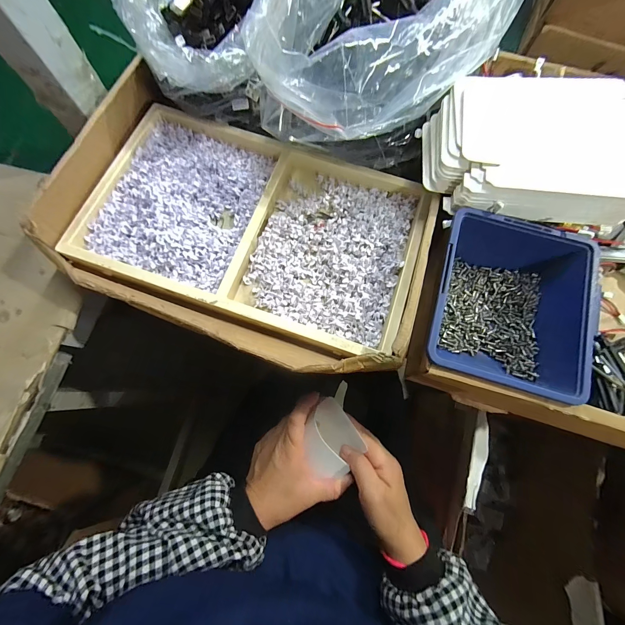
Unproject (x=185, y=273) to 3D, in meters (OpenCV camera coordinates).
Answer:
(-0.123, -0.038, 0.270)

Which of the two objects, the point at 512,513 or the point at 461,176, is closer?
the point at 461,176

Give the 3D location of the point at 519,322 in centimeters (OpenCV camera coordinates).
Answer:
(19.6, 1.0, 26.5)

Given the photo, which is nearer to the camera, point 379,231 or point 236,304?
point 236,304

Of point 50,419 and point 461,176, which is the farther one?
point 50,419

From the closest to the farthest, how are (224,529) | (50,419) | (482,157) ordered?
(482,157), (224,529), (50,419)

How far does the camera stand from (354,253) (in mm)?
286

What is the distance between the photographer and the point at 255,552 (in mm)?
265

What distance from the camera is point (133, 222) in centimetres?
27.5

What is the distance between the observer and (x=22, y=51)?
0.218 metres

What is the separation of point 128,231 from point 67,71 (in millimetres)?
135

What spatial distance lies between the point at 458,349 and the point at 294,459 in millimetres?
200

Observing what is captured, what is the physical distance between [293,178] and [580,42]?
371 mm

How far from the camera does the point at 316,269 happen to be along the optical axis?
0.282m

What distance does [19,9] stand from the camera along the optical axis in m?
0.199

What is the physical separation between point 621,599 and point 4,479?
962 mm

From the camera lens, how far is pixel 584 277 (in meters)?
0.233

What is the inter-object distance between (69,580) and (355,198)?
426 mm

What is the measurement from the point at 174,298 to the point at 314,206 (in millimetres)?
171

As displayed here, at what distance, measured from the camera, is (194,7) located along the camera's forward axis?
31.1cm

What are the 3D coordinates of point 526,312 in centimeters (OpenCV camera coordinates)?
(20.3, 0.0, 26.6)

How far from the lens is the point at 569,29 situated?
0.321m

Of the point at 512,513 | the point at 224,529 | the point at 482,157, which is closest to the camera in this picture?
the point at 482,157
